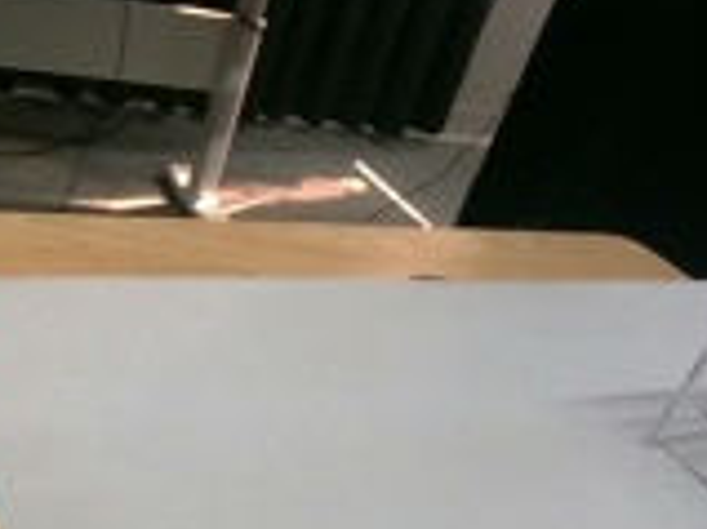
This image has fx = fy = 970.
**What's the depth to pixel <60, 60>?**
around 172.9 cm

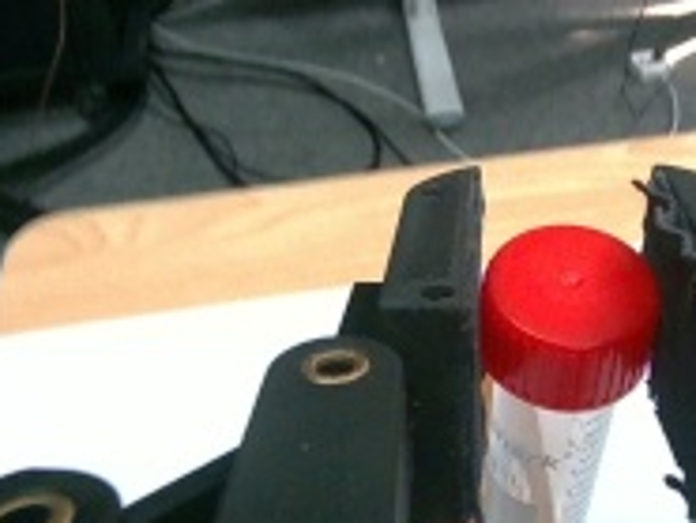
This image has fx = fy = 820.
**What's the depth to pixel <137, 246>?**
around 41.0 cm

